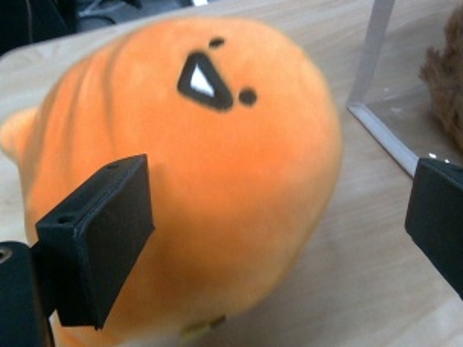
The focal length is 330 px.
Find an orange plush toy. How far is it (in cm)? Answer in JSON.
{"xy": [201, 93], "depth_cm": 11.1}
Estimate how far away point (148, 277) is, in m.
0.099
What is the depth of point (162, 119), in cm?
10.9
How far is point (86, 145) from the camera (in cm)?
10.9
